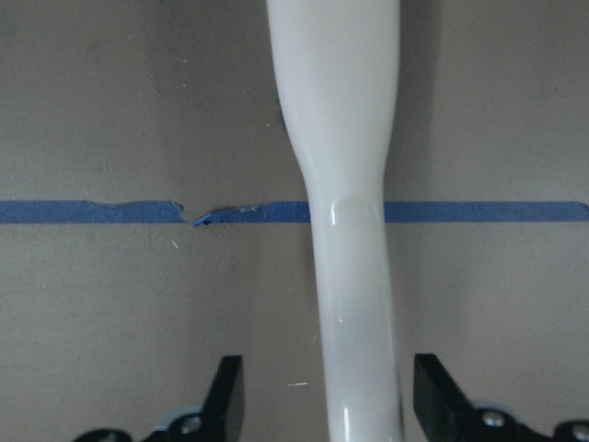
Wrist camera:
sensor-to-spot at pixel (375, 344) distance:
14cm.
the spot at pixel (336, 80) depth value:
12cm.
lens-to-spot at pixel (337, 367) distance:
14cm.
